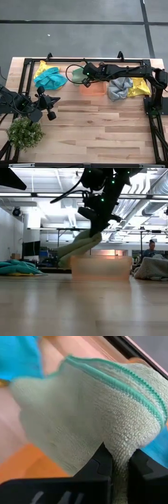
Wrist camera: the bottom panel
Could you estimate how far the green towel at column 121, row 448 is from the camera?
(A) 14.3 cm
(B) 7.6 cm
(B)
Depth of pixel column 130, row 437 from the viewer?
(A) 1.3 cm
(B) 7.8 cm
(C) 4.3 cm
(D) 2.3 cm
(B)
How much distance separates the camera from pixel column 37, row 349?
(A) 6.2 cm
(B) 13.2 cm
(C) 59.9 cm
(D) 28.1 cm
(D)
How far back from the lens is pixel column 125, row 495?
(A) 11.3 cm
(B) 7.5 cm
(B)
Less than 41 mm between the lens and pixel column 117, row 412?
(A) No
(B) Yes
(A)
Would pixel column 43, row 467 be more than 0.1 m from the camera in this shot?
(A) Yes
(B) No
(A)
